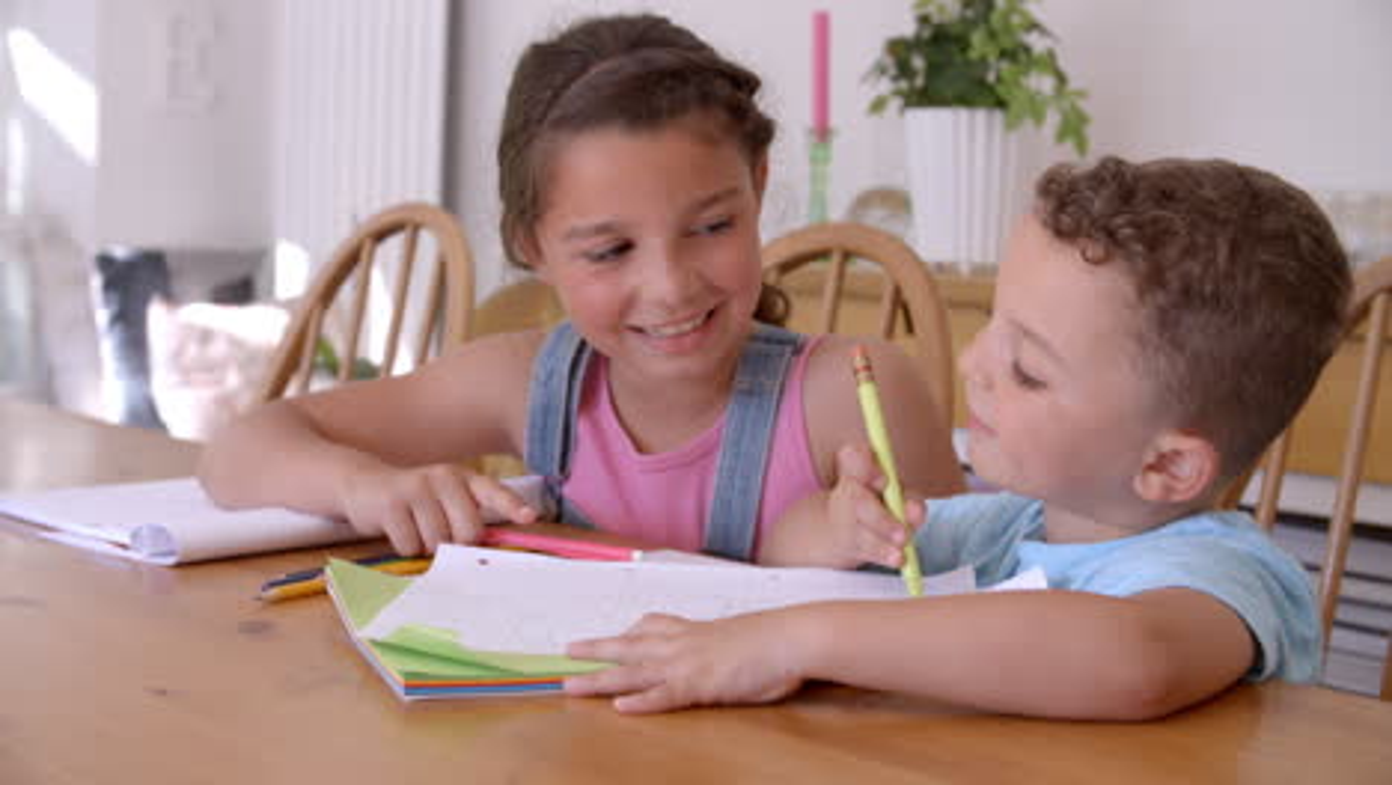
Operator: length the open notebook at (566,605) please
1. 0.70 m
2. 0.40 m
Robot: 2
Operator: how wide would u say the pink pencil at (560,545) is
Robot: 0.01 m
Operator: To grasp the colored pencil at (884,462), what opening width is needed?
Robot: 0.01 m
